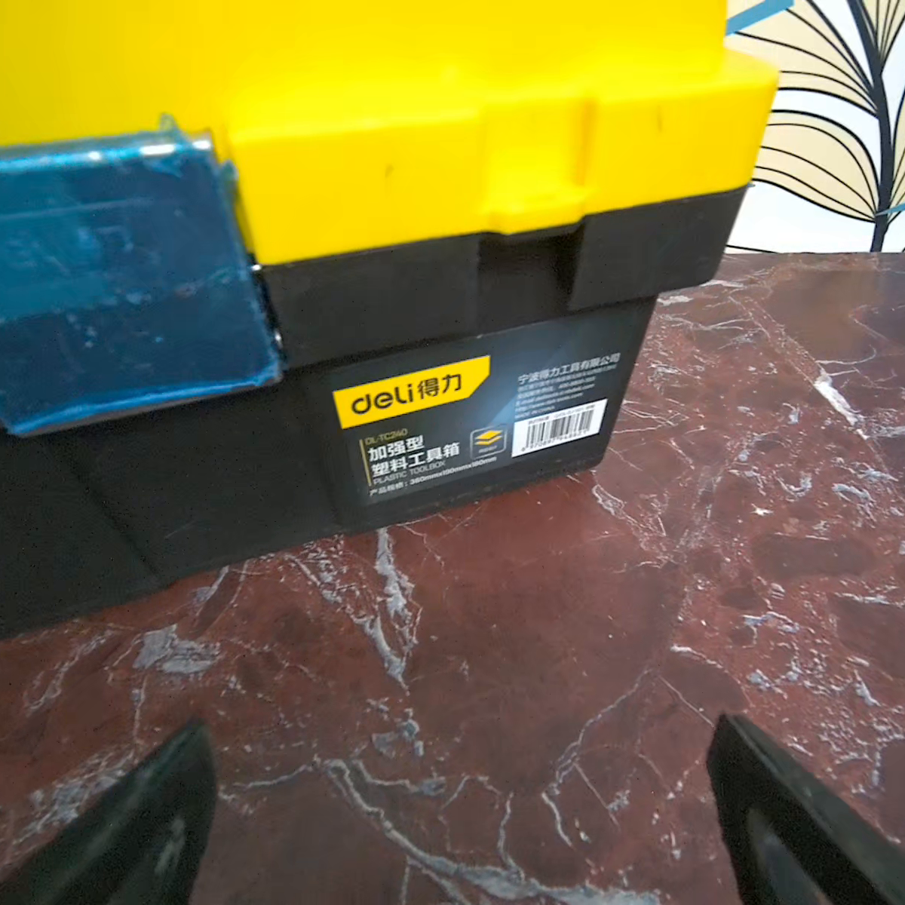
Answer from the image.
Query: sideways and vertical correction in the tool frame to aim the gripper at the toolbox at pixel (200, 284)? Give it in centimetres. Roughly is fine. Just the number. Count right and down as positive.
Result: -6, -7
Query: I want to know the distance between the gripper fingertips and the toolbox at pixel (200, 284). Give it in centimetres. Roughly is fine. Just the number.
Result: 11
